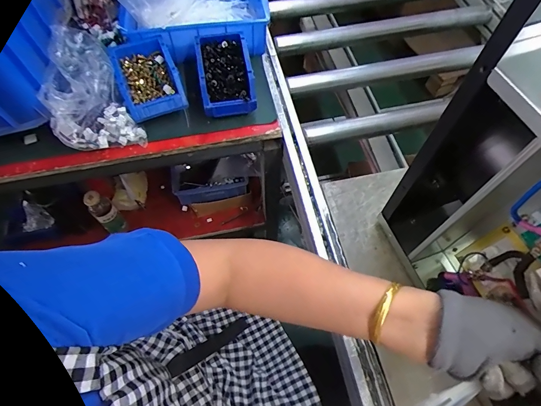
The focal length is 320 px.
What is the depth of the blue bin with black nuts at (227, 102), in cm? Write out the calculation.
Endpoints: (218, 34), (229, 116)
Physical span ≈ 16.1 cm
Span in the image = √((229 - 218)² + (116 - 34)²) = 83 px
Depth = focal length × physical span / span in the image = 320 × 16.1 / 83 = 62.1 cm
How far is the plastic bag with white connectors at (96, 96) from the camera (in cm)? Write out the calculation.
Endpoints: (53, 25), (112, 146)
Physical span ≈ 24.7 cm
Span in the image = √((112 - 53)² + (146 - 25)²) = 135 px
Depth = focal length × physical span / span in the image = 320 × 24.7 / 135 = 58.5 cm
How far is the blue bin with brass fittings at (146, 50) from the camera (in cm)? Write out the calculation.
Endpoints: (136, 43), (159, 116)
Physical span ≈ 14.8 cm
Span in the image = √((159 - 136)² + (116 - 43)²) = 77 px
Depth = focal length × physical span / span in the image = 320 × 14.8 / 77 = 61.5 cm
